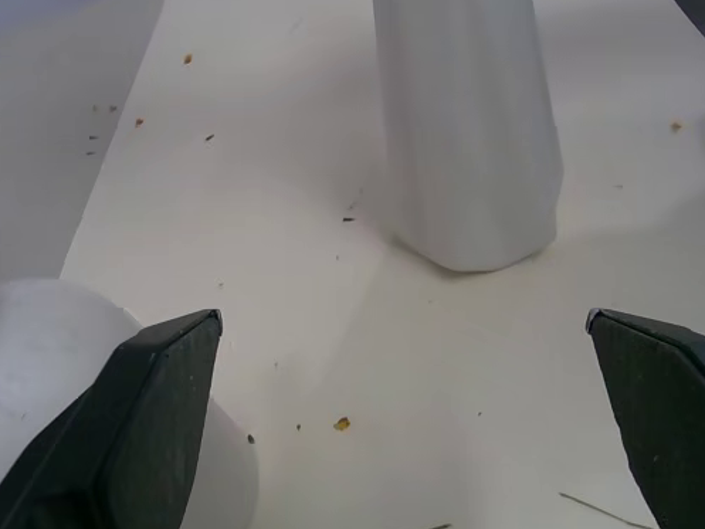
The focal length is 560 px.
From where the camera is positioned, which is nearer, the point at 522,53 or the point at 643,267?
the point at 522,53

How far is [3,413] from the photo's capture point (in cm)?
12.6

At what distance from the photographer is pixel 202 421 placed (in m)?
0.091

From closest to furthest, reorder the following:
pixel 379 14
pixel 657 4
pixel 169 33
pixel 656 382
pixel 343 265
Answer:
pixel 656 382 → pixel 379 14 → pixel 343 265 → pixel 657 4 → pixel 169 33

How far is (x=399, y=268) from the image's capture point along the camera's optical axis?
270 millimetres

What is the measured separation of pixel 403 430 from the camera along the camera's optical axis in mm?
218

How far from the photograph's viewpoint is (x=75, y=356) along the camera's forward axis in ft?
0.463

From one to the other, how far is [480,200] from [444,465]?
0.335 feet

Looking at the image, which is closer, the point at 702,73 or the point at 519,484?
the point at 519,484

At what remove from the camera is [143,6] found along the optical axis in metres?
0.591

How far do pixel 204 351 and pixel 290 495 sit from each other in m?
0.142

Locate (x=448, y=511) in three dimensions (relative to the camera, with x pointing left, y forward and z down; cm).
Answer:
(-3.4, 19.4, 8.8)

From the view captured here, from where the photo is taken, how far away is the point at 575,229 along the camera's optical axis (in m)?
0.258

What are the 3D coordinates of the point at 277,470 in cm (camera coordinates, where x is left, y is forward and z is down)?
(3.0, 22.2, 8.3)

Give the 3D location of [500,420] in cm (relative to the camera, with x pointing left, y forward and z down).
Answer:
(-5.6, 21.0, 5.9)

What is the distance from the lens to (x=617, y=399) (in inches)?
3.68

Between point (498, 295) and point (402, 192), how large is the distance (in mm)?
63

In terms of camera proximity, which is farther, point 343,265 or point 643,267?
point 343,265

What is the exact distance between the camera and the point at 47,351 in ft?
0.448

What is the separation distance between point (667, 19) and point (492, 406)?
0.272m

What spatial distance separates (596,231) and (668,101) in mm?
98

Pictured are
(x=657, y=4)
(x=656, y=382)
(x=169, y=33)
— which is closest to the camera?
(x=656, y=382)

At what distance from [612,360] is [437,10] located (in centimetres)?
12.3
